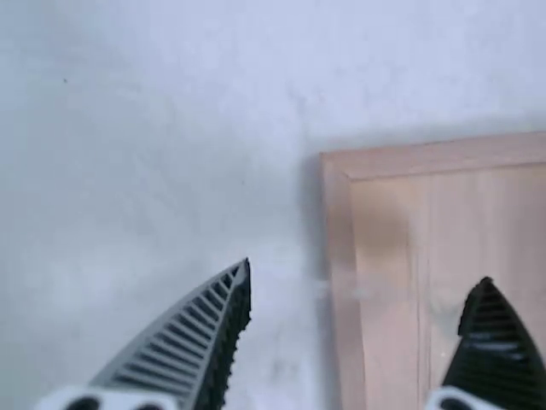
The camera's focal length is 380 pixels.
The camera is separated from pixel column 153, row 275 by 0.142 m.
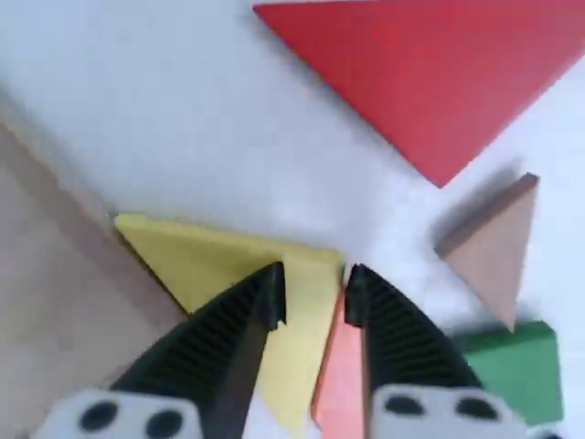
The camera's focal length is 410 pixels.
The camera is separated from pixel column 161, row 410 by 0.074 m.
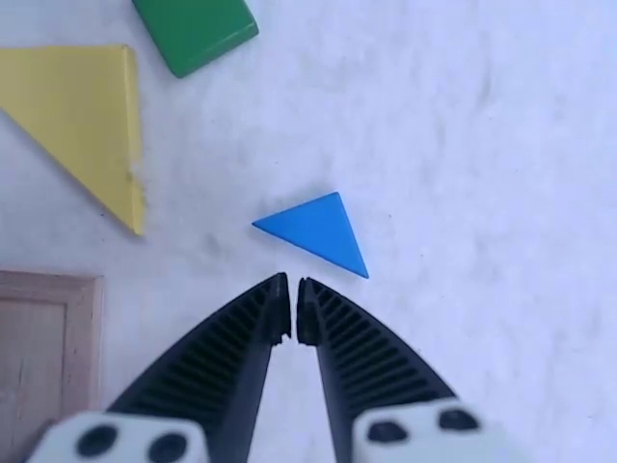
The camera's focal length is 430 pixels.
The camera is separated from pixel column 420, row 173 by 0.167 m.
